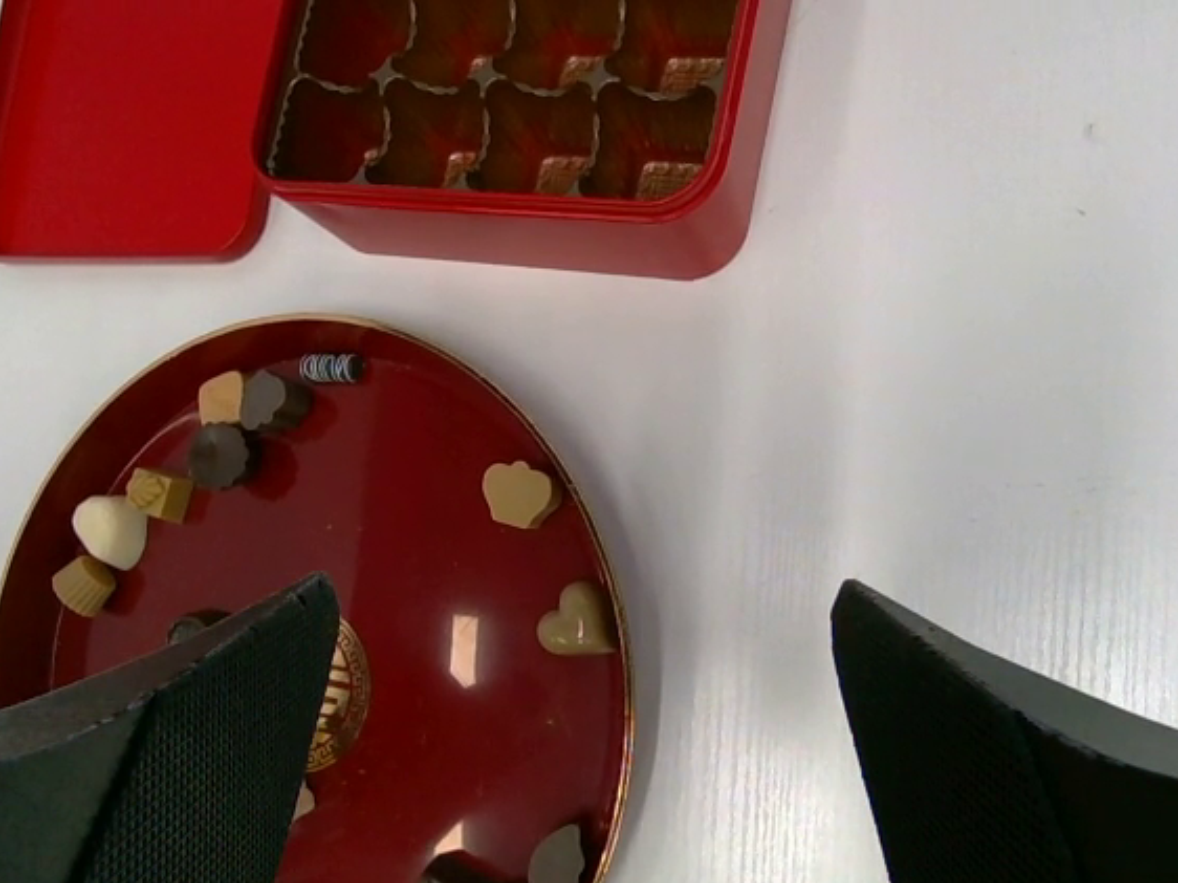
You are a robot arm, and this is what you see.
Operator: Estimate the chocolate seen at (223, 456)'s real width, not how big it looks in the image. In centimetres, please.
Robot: about 3.0 centimetres
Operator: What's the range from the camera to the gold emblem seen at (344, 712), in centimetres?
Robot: about 33.1 centimetres
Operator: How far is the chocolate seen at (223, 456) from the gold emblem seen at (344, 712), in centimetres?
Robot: about 11.8 centimetres
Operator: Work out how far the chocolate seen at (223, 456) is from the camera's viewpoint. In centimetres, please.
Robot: about 34.3 centimetres
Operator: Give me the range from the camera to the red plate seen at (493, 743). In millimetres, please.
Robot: about 310 millimetres
